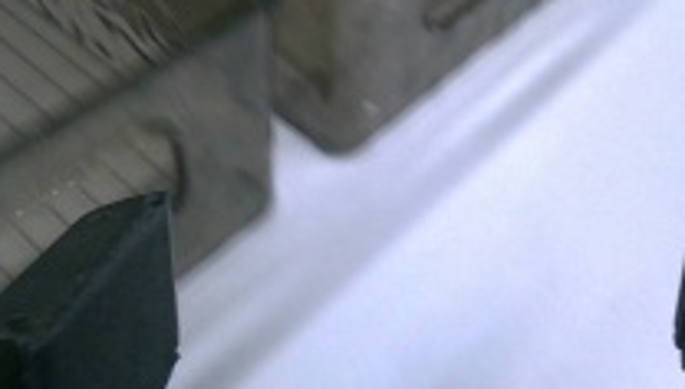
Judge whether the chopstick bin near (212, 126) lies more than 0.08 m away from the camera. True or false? True.
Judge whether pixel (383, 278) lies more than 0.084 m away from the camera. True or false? True.
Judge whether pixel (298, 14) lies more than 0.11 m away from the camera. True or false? True.
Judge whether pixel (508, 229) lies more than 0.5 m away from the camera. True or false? False.
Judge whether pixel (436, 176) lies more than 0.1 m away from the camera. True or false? True.
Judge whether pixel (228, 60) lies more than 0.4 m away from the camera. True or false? False.
